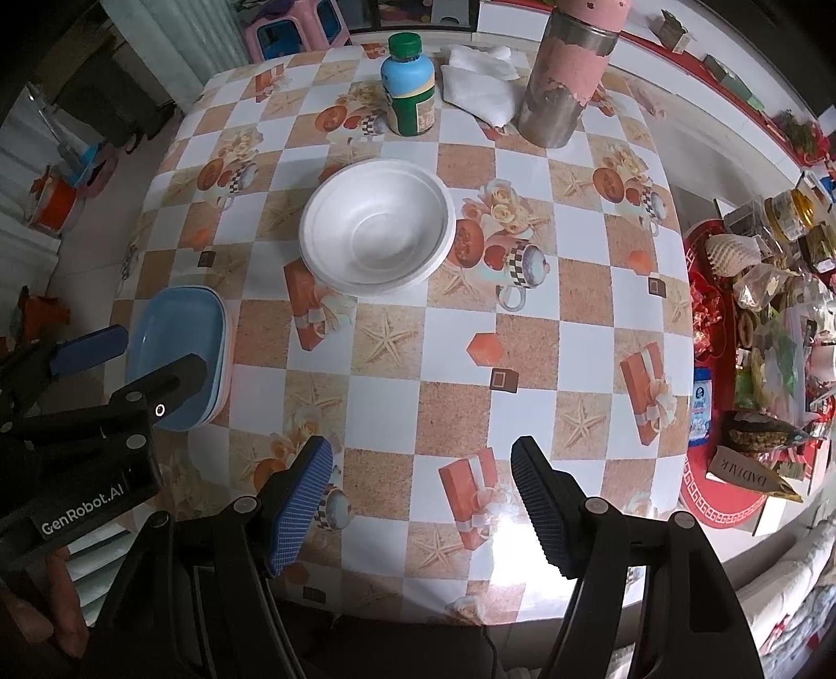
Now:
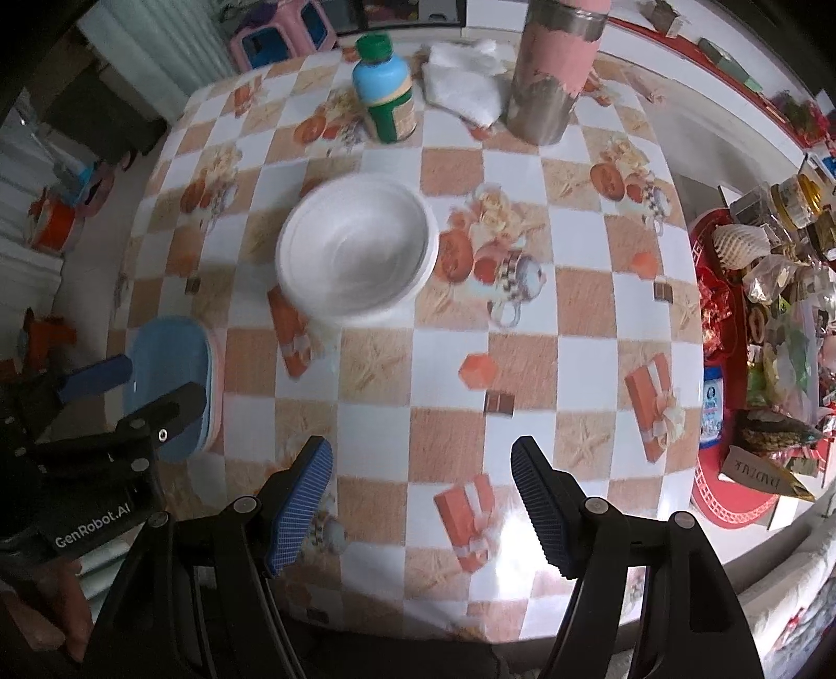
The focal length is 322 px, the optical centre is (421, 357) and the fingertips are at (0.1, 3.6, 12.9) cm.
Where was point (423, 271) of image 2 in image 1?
[439, 253]
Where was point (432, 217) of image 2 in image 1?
[451, 203]
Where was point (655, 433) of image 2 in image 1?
[649, 417]
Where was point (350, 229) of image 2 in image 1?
[372, 210]
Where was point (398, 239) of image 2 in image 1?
[417, 222]
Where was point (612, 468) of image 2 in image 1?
[608, 448]
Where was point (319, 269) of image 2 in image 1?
[339, 245]
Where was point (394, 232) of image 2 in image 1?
[414, 215]
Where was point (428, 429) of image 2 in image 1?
[436, 402]
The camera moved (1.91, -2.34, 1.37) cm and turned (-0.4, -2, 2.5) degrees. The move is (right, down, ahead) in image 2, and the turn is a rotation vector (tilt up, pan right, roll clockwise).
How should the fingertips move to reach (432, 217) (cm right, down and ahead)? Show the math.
In image 1: (451, 203)
Lens distortion: small
Corrected for the turn = (451, 203) rotated by (0.4, 2, -2.5) degrees = (456, 198)
Shift in x = 456 - 432 = 24 px
Pixels from centre = 456 - 421 = 35 px
Depth = (focal length * move right - pixels from centre * move ahead) / shift = (322 * 1.91 - 35 * 1.37) / 24 = (615.02 - 47.95) / 24 = 567.07 / 24 = 23.6 cm
Right of the camera ~ 0.9 cm
Down from the camera ~ -11.0 cm
Offset = (right, down, depth) - fingertips = (0.9, -11.0, 23.6) - (0.1, 3.6, 12.9) = (0.8, -14.6, 10.7) cm
Would closing now pinch that exact spot? no
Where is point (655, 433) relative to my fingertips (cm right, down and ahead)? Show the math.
In image 1: (649, 417)
Lens distortion: too large to triangulate
Depth by eye ~ 24.4 cm
Right of the camera ~ 22.6 cm
Down from the camera ~ 7.3 cm
Offset = (right, down, depth) - fingertips = (22.6, 7.3, 24.4) - (0.1, 3.6, 12.9) = (22.5, 3.7, 11.5) cm
Would closing now pinch that exact spot? no
